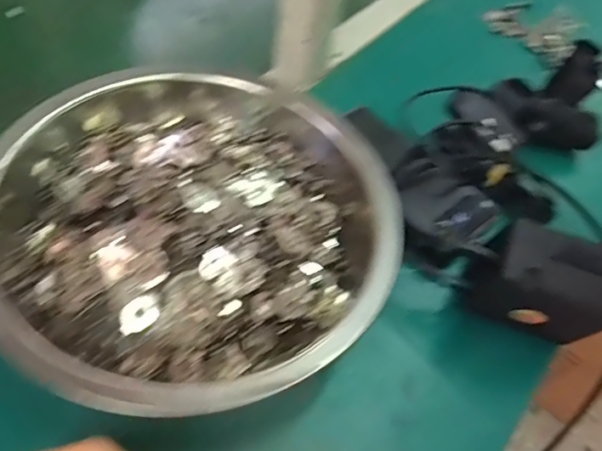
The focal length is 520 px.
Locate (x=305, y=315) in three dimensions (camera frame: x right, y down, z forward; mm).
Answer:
(2, 55, 317)

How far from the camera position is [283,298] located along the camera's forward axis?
1.047ft

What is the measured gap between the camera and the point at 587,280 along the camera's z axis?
327mm

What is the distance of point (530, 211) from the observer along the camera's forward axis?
442 millimetres

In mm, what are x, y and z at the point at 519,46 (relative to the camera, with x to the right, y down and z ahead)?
(240, -198, 605)

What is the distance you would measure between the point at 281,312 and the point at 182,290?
64 mm

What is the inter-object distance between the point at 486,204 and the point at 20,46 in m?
0.602

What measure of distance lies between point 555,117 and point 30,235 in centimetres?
44.7

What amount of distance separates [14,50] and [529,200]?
0.631 metres

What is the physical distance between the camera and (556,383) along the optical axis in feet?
3.628

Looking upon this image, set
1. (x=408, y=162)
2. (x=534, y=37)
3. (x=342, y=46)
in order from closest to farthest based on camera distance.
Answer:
(x=408, y=162)
(x=534, y=37)
(x=342, y=46)

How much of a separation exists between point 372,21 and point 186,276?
53.7 centimetres

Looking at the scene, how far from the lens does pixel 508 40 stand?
61.1 cm

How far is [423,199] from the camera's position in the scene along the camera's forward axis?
0.415 m

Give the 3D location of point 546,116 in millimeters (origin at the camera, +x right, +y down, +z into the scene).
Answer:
(215, -96, 484)

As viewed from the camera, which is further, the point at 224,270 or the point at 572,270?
the point at 572,270

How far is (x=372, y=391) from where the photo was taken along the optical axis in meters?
0.344

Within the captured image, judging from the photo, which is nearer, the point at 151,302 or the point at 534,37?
the point at 151,302

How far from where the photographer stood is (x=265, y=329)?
1.005 feet

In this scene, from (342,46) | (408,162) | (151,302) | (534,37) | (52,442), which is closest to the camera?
(151,302)

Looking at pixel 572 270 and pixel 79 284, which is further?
pixel 572 270

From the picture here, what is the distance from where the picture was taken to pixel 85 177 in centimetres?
34.2

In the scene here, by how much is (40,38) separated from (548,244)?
65.1 centimetres
